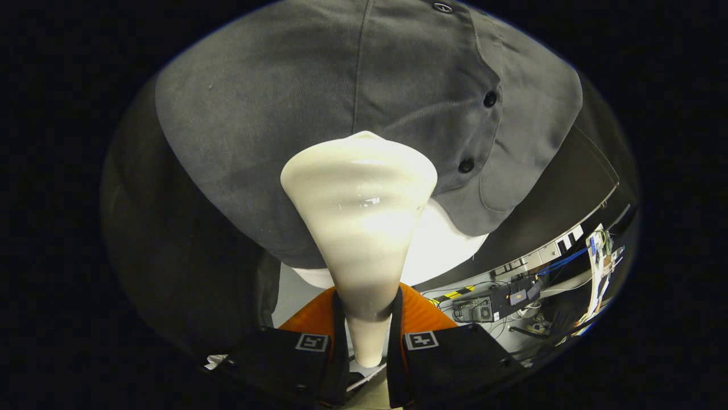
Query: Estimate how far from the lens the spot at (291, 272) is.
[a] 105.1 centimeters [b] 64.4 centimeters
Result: [a]
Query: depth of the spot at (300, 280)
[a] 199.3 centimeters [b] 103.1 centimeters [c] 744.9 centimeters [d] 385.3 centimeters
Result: [b]
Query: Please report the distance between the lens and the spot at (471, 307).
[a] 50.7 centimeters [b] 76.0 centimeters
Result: [b]
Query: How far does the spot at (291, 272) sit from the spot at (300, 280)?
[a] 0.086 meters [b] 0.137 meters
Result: [a]
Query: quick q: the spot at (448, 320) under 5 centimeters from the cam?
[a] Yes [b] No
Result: [b]
